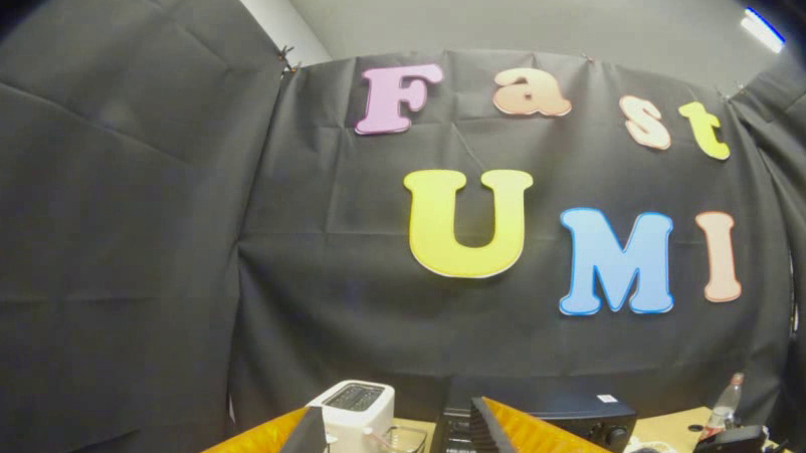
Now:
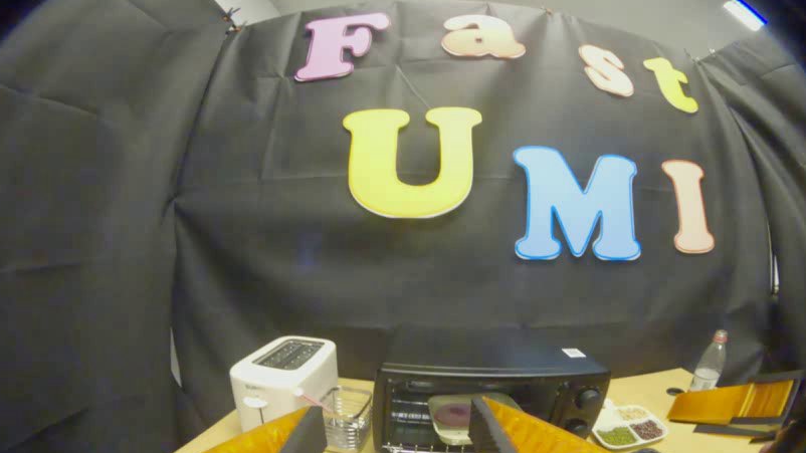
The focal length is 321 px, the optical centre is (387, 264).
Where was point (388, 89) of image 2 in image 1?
[444, 148]
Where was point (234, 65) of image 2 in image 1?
[293, 110]
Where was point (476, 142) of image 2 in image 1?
[527, 204]
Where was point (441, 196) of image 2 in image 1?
[495, 258]
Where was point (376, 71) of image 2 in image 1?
[432, 128]
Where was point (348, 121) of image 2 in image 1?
[408, 180]
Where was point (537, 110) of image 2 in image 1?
[582, 170]
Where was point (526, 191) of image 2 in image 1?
[571, 251]
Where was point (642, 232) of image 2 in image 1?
[675, 285]
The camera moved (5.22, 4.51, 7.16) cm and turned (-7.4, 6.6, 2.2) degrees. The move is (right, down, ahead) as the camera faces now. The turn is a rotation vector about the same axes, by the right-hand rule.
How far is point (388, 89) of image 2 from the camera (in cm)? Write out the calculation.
Same point in image 1: (444, 148)
Lens distortion: too large to triangulate
Depth by eye ≈ 76.3 cm
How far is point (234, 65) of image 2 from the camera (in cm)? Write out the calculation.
Same point in image 1: (293, 110)
Lens distortion: too large to triangulate
Depth by eye ≈ 82.6 cm
